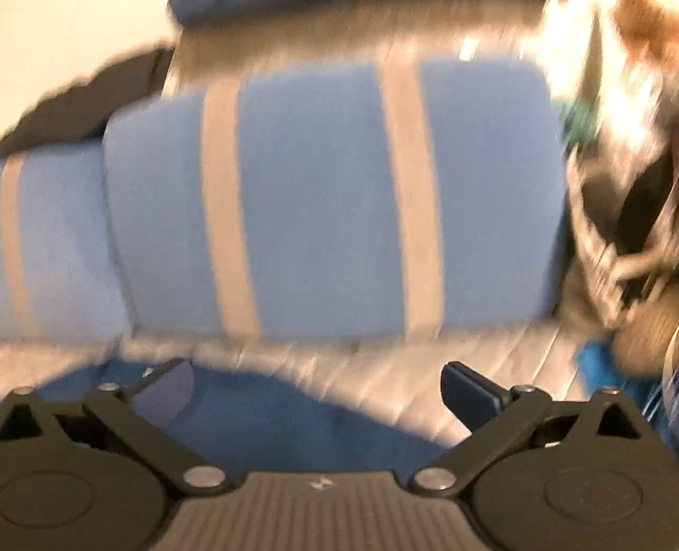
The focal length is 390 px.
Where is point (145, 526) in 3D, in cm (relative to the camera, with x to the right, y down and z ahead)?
(-2.6, 3.5, 4.1)

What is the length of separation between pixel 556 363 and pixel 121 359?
568 millimetres

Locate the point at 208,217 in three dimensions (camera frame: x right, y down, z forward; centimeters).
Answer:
(-15.3, -6.8, 44.2)

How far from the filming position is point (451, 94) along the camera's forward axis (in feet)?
1.297

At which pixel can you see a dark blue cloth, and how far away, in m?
(269, 420), 0.380 m

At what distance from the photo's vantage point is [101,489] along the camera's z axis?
47 millimetres

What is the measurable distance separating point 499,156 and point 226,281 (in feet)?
1.149

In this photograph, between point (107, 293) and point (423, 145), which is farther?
point (107, 293)

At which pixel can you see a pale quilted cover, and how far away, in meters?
(374,377), 0.426 meters

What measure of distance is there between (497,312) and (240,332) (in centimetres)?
32.3

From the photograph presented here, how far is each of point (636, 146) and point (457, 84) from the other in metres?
0.233

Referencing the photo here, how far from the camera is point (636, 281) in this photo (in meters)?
0.370

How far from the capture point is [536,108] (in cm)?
39.2

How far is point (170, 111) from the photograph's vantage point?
43.4 cm

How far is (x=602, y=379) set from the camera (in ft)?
1.205

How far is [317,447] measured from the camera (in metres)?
0.355

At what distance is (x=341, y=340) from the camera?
1.579 ft
